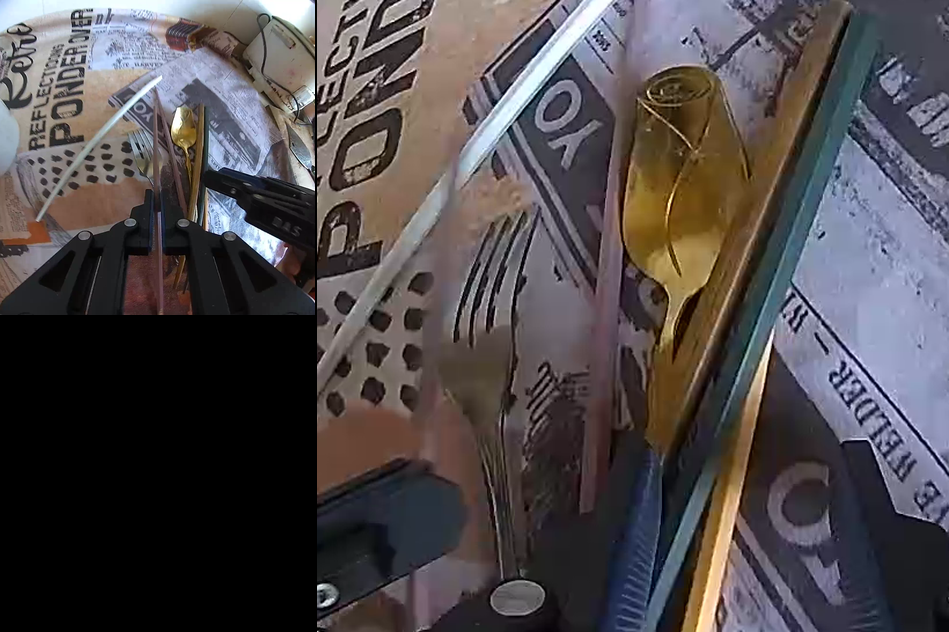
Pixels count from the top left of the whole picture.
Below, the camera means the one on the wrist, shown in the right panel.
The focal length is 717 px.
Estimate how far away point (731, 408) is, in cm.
13.2
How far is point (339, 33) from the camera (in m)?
0.26
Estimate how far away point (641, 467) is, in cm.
10.7
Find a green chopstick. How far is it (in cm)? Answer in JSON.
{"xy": [791, 242], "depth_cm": 13.5}
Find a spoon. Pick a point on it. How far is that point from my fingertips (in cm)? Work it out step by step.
Where the fingertips would meet: pixel (741, 484), depth ~ 12.9 cm
Spoon: pixel (687, 196), depth ~ 14.2 cm
Ahead = object depth - fingertip depth = 14.2 - 12.9 = 1.3 cm
Right of the fingertips ~ -1.0 cm
Down from the fingertips ~ -5.5 cm
Straight-line distance = sqrt(ahead**2 + right**2 + down**2) = sqrt(1.3**2 + (-1.0)**2 + (-5.5)**2) = 5.7 cm
